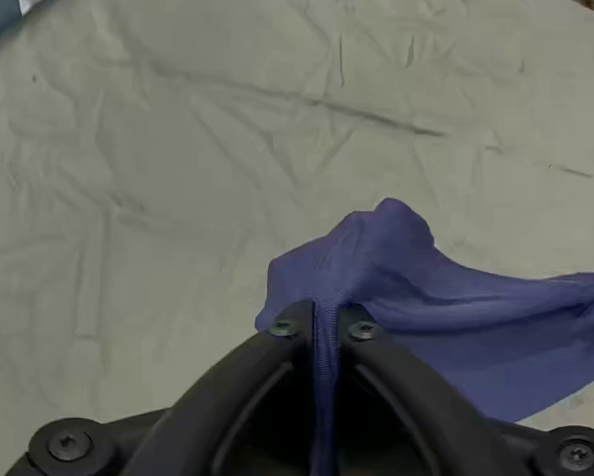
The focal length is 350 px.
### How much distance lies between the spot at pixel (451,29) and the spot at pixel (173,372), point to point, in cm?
53.2 centimeters

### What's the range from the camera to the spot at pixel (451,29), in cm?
41.7 centimeters

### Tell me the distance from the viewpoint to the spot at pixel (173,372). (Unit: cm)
20.7 centimeters

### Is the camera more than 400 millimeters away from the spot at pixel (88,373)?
No

